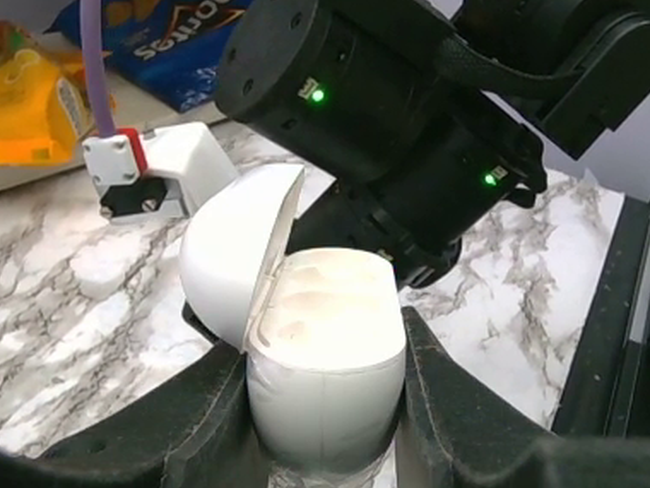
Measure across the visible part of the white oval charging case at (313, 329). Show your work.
Real size ≈ 5.3 cm
Edge pixels: (235, 181), (379, 454)
Size in pixels = √((379 − 235)² + (454 − 181)²) = 309 px
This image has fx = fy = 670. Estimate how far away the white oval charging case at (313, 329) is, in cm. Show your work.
Distance = focal length × real size / size in pixels = 670 × 5.3 / 309 = 11.5 cm
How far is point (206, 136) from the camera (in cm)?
29.7
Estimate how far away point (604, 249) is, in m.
0.611
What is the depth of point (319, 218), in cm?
28.8
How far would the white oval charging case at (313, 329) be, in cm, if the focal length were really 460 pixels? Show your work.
Distance = focal length × real size / size in pixels = 460 × 5.3 / 309 = 7.9 cm
